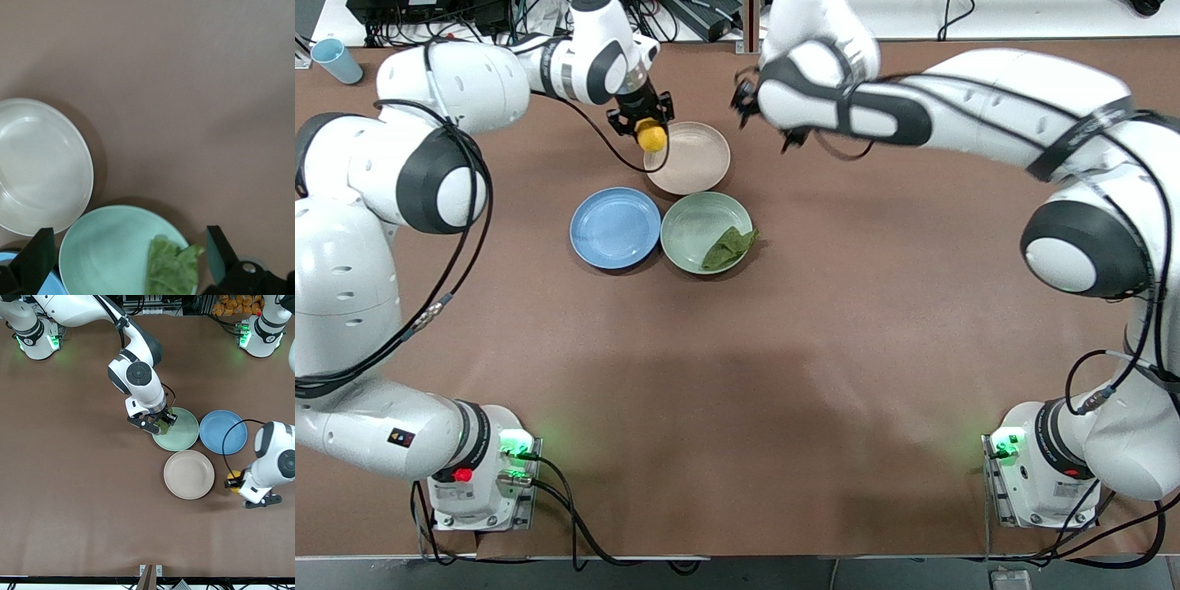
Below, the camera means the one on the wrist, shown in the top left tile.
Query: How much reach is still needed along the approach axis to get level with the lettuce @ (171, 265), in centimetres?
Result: 16.5 cm
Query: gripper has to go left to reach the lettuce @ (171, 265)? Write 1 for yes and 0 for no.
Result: 0
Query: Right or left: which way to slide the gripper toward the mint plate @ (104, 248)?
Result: left
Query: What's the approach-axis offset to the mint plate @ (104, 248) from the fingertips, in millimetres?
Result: 202 mm
